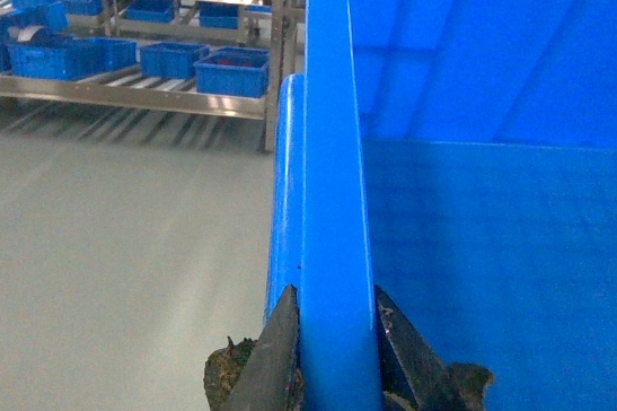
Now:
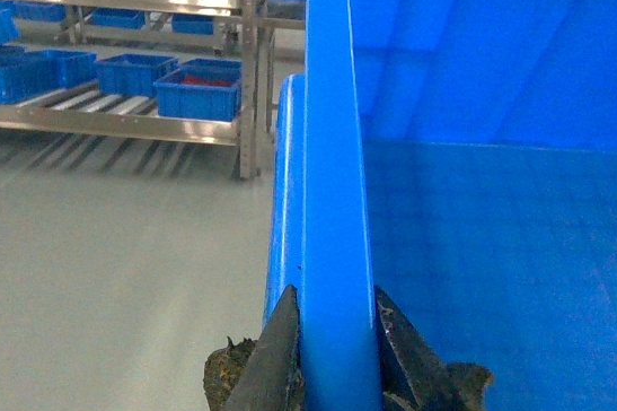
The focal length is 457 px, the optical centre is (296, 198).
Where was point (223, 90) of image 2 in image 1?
[254, 70]
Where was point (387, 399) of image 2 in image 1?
on the gripper
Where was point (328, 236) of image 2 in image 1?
moved
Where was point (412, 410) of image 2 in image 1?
on the gripper
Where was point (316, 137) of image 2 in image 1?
moved
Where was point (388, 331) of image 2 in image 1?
on the gripper
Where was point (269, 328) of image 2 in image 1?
on the gripper
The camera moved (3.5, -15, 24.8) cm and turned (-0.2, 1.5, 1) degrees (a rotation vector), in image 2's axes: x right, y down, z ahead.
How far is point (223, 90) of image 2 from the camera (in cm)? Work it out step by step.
In image 1: (254, 70)
Lens distortion: small
Corrected for the turn = (254, 70) rotated by (0.2, -1.5, -1) degrees = (240, 69)
Disparity in y = 69 - 90 = -21 px
Pixels from centre = 69 - 198 = -129 px
Depth = (focal length * move down - pixels from centre * move ahead) / disparity = (457 * (-15) - (-129) * 24.8) / (-21) = (-6855 - (-3199.2)) / (-21) = -3655.8 / (-21) = 174.1 cm
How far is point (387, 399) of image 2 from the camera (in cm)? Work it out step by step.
In image 1: it moves with the camera, so can't triangulate
Depth by eye: about 7.7 cm
